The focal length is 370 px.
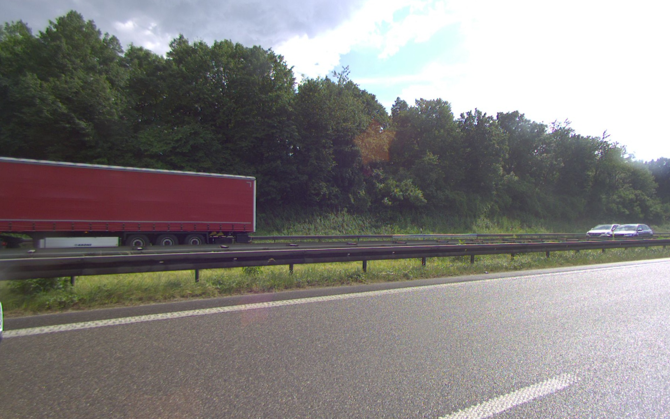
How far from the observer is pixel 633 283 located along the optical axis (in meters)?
8.57

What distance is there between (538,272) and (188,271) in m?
8.59

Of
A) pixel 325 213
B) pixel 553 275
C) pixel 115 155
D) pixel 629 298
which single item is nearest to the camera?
pixel 629 298

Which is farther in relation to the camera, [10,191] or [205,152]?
[205,152]

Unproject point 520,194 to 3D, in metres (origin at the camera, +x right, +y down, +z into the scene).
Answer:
(29.64, -2.34, 59.45)

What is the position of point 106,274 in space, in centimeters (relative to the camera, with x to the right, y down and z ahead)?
(-464, 126, 744)

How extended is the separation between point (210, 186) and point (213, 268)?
38.6 feet

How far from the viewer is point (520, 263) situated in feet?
37.1

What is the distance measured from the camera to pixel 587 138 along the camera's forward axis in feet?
232

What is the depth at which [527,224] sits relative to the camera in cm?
5237

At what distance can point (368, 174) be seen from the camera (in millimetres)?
44759

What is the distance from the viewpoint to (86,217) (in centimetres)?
1653

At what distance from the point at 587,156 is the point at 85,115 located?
261 feet

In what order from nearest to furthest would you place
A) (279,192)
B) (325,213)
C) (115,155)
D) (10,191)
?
(10,191) < (279,192) < (115,155) < (325,213)

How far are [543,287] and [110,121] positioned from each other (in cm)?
3224

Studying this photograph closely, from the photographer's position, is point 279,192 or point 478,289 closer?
point 478,289

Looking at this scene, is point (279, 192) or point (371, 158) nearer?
point (279, 192)

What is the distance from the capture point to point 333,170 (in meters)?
41.3

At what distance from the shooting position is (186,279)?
7.13m

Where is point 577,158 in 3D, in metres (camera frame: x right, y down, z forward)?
(42.70, -8.71, 65.70)

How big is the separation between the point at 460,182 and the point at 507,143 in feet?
50.1

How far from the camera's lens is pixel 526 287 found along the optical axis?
7.77 m

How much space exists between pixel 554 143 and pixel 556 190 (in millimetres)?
7971
